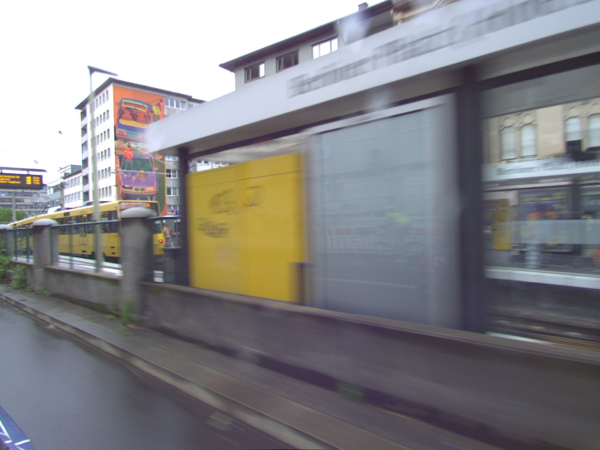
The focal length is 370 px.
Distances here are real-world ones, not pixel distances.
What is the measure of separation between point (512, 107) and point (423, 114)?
621 millimetres

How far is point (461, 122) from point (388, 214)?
0.87m

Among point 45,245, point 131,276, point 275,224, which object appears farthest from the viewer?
point 131,276

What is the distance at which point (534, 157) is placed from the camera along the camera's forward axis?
8.32 ft

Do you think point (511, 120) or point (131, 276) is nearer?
point (511, 120)

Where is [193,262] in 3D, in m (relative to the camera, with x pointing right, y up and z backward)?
(-1.47, -0.50, -5.11)

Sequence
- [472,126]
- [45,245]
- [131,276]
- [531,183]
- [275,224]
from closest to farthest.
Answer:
[531,183] < [472,126] < [275,224] < [45,245] < [131,276]

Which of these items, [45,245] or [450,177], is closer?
[450,177]

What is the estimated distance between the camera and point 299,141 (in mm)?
5135

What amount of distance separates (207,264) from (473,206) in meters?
3.34

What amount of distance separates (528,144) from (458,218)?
2.12ft

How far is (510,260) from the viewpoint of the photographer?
8.57 ft

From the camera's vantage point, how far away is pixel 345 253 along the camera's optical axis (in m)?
3.41

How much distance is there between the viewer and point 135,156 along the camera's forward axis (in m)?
55.2

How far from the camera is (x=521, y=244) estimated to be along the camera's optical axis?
2645 mm

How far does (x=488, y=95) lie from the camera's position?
259 centimetres

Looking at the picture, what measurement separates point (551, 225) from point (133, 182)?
58950 mm

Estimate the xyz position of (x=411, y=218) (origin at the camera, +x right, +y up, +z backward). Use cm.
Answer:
(90, 6, -305)

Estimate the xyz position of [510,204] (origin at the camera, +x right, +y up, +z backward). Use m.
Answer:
(1.45, 0.14, -2.62)

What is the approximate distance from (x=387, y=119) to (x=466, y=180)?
804 mm

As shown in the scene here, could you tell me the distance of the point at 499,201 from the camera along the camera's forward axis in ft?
8.59

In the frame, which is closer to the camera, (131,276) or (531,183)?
(531,183)

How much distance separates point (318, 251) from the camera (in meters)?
3.58
